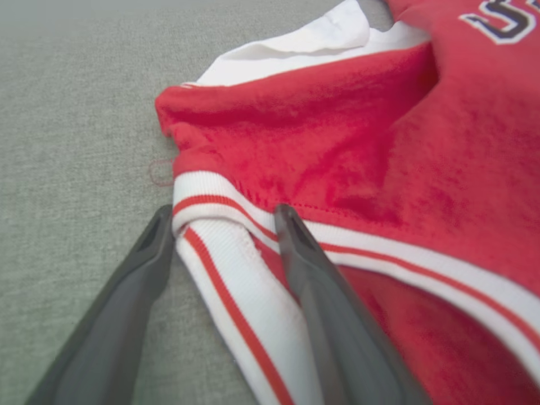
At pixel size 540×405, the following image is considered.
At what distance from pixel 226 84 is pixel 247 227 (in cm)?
7.8

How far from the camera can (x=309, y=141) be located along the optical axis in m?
0.113

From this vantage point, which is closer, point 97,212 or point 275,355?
point 275,355

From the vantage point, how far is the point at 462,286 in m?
0.080

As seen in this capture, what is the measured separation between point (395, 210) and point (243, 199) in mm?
50

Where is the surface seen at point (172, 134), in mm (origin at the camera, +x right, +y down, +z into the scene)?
(-40, -28, 110)

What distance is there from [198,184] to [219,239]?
0.068 feet

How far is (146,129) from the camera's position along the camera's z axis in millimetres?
120

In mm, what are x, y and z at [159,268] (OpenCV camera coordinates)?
(-32, 20, 79)

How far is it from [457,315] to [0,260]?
0.141m

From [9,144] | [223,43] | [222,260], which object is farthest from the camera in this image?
[223,43]

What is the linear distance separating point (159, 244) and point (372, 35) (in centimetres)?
16.8

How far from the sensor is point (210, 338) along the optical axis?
0.080 m

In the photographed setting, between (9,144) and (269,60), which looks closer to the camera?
(9,144)

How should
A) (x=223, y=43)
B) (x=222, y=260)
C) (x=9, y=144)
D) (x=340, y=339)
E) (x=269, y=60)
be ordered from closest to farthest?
1. (x=340, y=339)
2. (x=222, y=260)
3. (x=9, y=144)
4. (x=269, y=60)
5. (x=223, y=43)

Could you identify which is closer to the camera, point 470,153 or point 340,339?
point 340,339

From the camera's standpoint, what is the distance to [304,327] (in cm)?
8.0

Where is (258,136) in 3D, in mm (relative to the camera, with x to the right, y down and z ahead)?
(-5, -27, 114)

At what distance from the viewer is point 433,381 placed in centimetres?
7.6

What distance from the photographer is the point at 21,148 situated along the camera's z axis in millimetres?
108

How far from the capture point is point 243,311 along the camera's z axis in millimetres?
81

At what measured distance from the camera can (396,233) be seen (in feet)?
0.298
